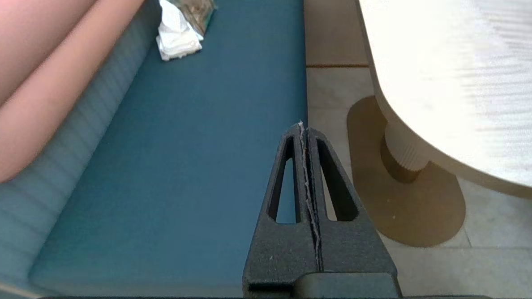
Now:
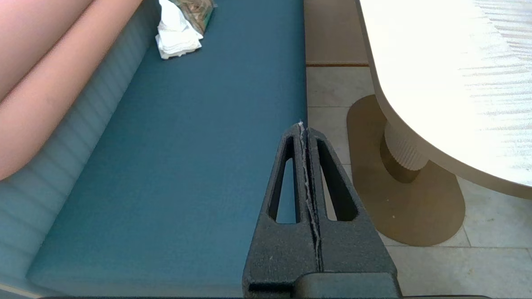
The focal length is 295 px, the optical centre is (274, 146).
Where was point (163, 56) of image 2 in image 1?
[163, 58]
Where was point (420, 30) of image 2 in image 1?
[419, 31]
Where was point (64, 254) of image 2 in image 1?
[66, 255]
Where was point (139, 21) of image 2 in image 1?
[140, 23]
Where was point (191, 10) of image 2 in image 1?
[192, 12]
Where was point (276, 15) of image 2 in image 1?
[276, 17]
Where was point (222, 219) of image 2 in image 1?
[223, 219]
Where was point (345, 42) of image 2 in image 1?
[345, 43]
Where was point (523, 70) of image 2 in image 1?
[522, 70]
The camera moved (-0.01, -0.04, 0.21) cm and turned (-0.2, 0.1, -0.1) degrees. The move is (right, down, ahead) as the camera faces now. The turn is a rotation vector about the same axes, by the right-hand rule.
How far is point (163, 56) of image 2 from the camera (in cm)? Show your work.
In image 1: (163, 58)
Lens distortion: small
Corrected for the turn = (163, 58) rotated by (0.2, -0.1, 0.1) degrees = (162, 57)
Parallax in x = 162 - 163 = -1 px, too small to triangulate
Estimated depth ≈ 92.5 cm
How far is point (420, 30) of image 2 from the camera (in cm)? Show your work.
In image 1: (419, 31)
Lens distortion: small
Corrected for the turn = (419, 31) rotated by (0.2, -0.1, 0.1) degrees = (419, 30)
Parallax in x = 419 - 420 = -1 px, too small to triangulate
Estimated depth ≈ 43.9 cm
